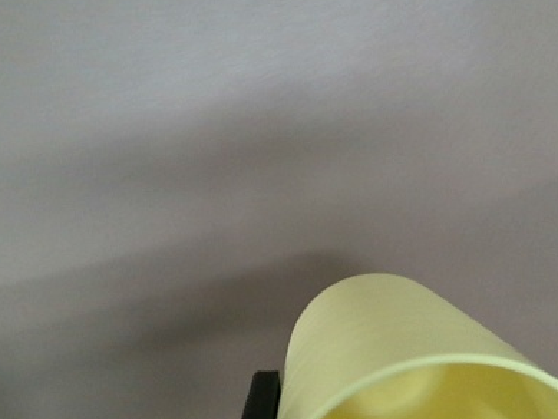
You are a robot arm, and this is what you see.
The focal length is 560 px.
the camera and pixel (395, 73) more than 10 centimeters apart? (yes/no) Yes.
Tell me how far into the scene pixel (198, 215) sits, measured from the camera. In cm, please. Pixel (198, 215) sits about 26.4 centimeters away.
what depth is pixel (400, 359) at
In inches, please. The camera is 4.5 inches from pixel (400, 359).
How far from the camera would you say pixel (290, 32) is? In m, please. About 0.247 meters from the camera.
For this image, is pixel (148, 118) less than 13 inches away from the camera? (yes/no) Yes.
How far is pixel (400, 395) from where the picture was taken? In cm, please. 20.9 centimeters or so.
